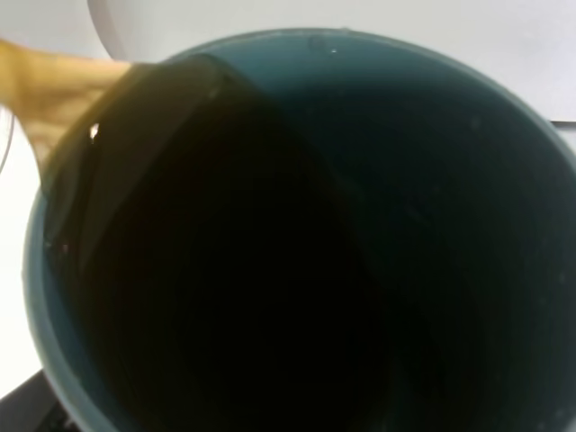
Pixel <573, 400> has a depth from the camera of 9.1 centimeters.
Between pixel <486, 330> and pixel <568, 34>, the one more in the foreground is pixel <486, 330>.
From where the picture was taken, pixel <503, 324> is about 11.4 centimeters away.
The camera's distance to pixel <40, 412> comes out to 8.3 centimeters.
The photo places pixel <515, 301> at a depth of 11.3 centimeters.
